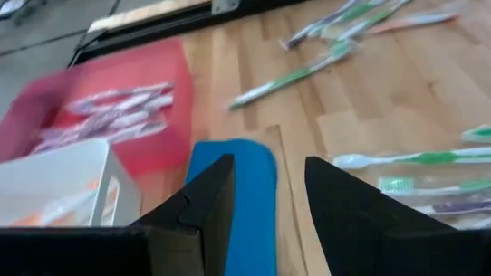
how far sideways is the pink bin at <149, 64> from the tool tip 16.0 cm left
Quick sanity check: is the white bin at <2, 193> closer than 80 cm to the end effector tips? (yes/no) yes
Measured only along the gripper's pointing direction, how far away from the fingertips is the pink bin at <149, 64>? ~36.4 cm
